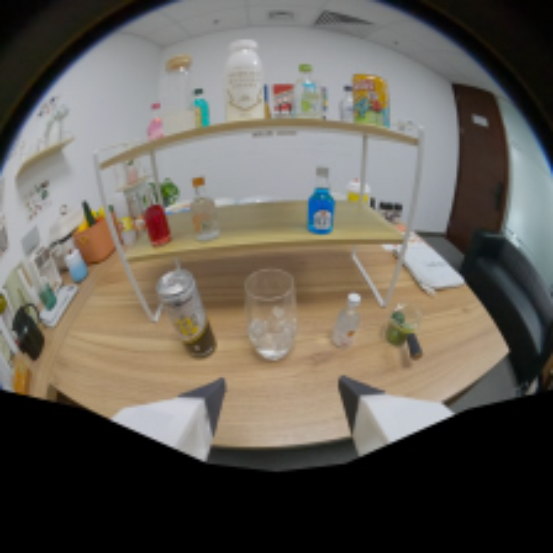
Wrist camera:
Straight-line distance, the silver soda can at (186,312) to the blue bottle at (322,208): 0.23 m.
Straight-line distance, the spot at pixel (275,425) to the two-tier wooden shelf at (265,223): 0.31 m.
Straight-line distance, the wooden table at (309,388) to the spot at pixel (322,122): 0.36 m.
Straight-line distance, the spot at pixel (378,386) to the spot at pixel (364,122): 0.39 m.
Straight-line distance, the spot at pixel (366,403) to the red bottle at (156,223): 0.34 m.
